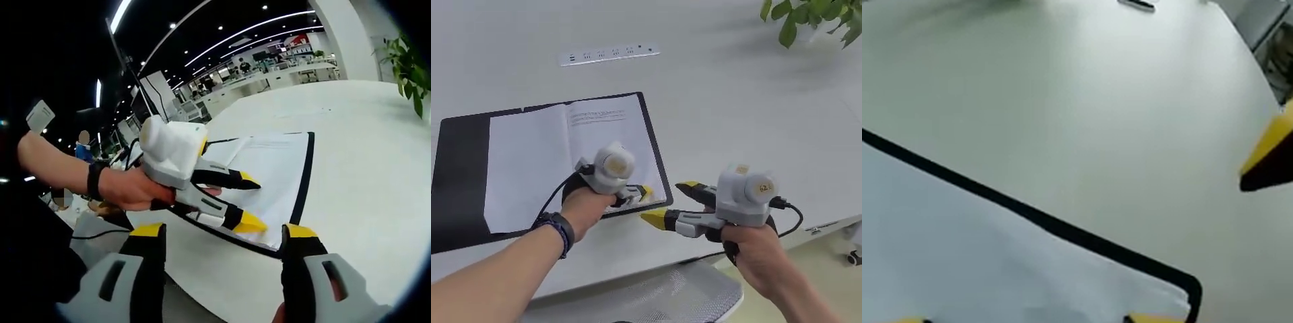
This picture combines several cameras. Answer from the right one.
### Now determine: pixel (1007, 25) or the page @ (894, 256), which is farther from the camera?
pixel (1007, 25)

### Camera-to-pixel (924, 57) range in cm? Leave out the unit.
33.4

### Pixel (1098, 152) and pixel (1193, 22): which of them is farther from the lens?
pixel (1193, 22)

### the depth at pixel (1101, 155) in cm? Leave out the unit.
22.4

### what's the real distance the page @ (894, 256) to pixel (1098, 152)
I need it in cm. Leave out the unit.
15.6

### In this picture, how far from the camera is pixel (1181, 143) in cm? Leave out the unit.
25.2

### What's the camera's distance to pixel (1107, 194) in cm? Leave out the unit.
19.4

